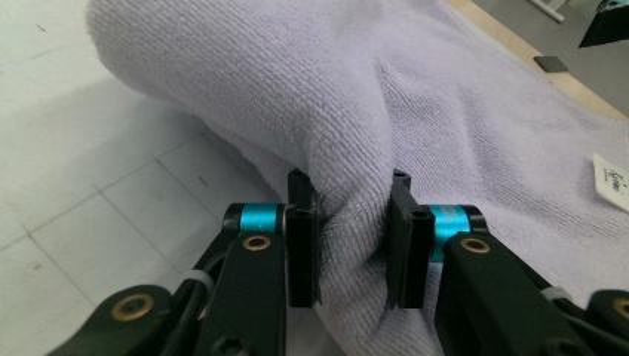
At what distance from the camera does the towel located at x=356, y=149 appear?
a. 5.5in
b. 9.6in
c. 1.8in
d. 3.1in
d. 3.1in
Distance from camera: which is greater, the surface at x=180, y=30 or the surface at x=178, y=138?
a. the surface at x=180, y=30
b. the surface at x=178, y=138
b. the surface at x=178, y=138
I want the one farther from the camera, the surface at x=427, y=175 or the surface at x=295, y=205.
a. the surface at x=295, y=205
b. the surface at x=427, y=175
b. the surface at x=427, y=175
